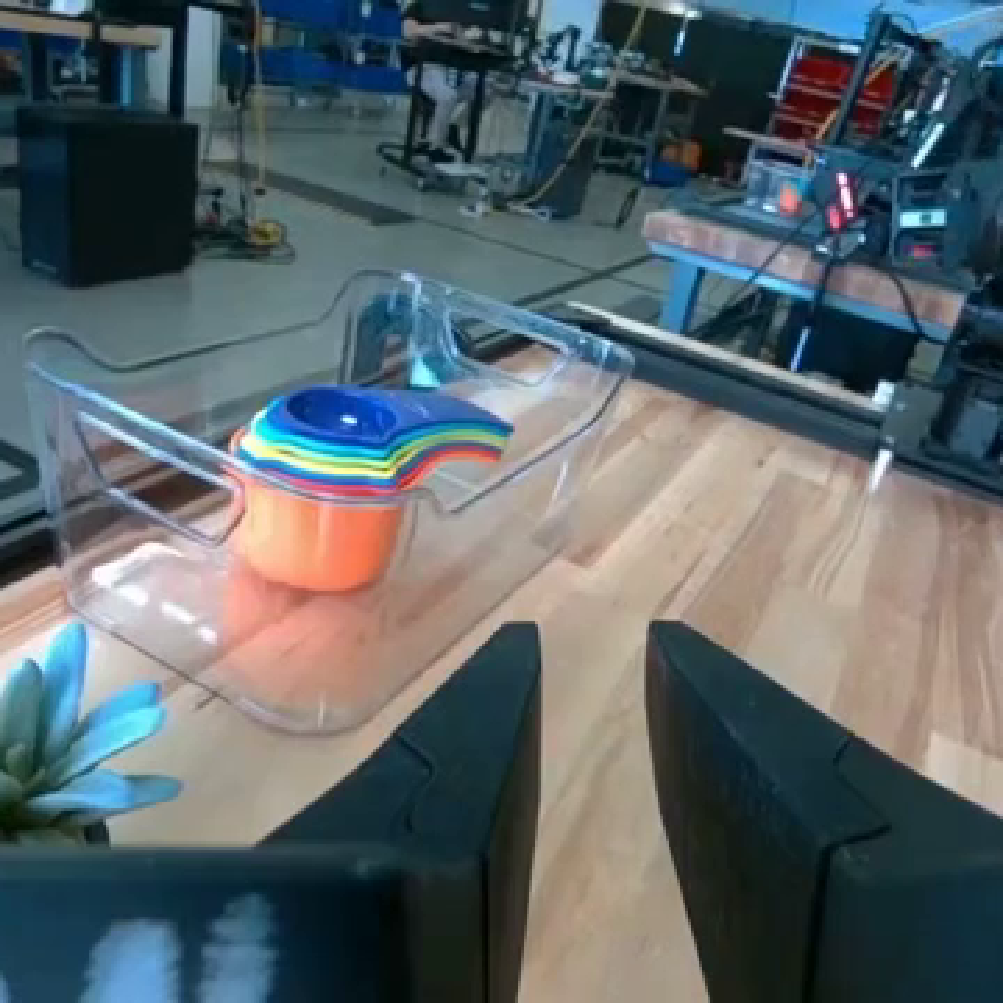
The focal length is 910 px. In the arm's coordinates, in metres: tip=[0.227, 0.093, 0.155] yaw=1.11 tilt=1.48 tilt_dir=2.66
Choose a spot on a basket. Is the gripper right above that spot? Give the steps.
Basket: pixel (305, 653)
Where the gripper would land: below the image
Gap right in the image ~ -0.068 m
Gap up in the image ~ 0.221 m
Image right, in the arm's axes = (cos(yaw), sin(yaw)) = (cos(1.11), sin(1.11)) = (0.445, 0.896)
Image up, in the arm's axes = (-sin(yaw), cos(yaw)) = (-0.896, 0.445)
Move = gap right * image right + gap up * image up = -0.068 * (0.445, 0.896) + 0.221 * (-0.896, 0.445) = (-0.228, 0.037) m
New position = tip + move = (0.227, 0.093) + (-0.228, 0.037) = (-0.001, 0.130) m
Length of the move = sqrt((-0.228)**2 + 0.037**2) = 0.231 m
Lined up (within 0.02 m)? 0.231 >= 0.02, so no
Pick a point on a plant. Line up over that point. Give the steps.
Plant: pixel (40, 792)
Where the gripper would land: below the image
Gap right in the image ~ -0.091 m
Gap up in the image ~ 0.046 m
Image right, in the arm's axes = (cos(yaw), sin(yaw)) = (cos(1.11), sin(1.11)) = (0.445, 0.896)
Image up, in the arm's axes = (-sin(yaw), cos(yaw)) = (-0.896, 0.445)
Move = gap right * image right + gap up * image up = -0.091 * (0.445, 0.896) + 0.046 * (-0.896, 0.445) = (-0.082, -0.061) m
New position = tip + move = (0.227, 0.093) + (-0.082, -0.061) = (0.145, 0.032) m
Length of the move = sqrt((-0.082)**2 + (-0.061)**2) = 0.102 m
Lined up already (within 0.02 m)? 0.102 >= 0.02, so no
